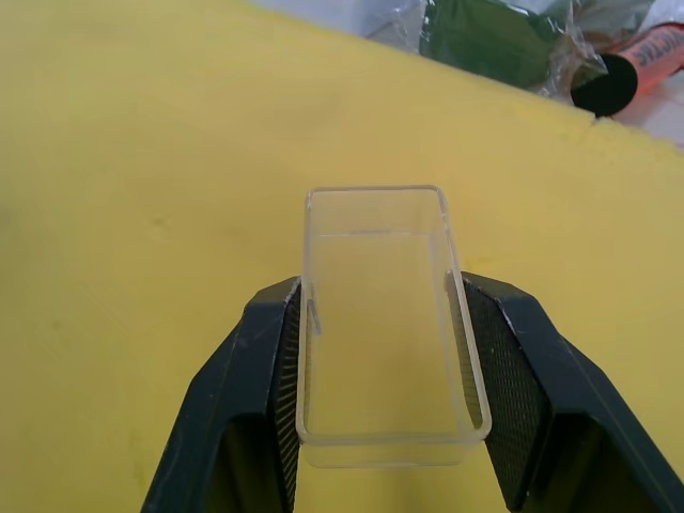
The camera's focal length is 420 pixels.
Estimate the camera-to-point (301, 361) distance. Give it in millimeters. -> about 79 mm
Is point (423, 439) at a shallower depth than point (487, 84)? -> yes
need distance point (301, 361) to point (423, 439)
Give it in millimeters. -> about 26 mm
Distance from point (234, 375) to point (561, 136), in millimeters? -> about 290 mm
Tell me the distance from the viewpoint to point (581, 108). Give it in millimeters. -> about 335 mm
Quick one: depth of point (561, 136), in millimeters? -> about 282 mm
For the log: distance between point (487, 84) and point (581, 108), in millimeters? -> about 80 mm
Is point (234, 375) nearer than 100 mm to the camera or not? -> yes
